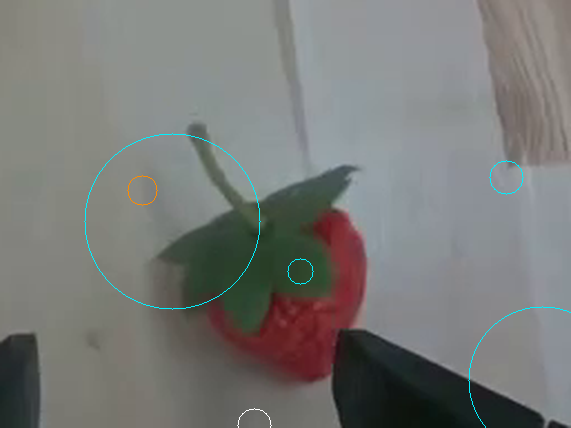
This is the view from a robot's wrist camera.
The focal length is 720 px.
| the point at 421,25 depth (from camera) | 17.5cm |
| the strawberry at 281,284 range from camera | 14.0cm |
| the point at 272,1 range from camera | 16.7cm |
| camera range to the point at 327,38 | 16.8cm |
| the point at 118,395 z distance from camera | 14.2cm |
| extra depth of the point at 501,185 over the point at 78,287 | 2.9cm |
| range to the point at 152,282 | 14.8cm |
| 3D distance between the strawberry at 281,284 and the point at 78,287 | 4.1cm |
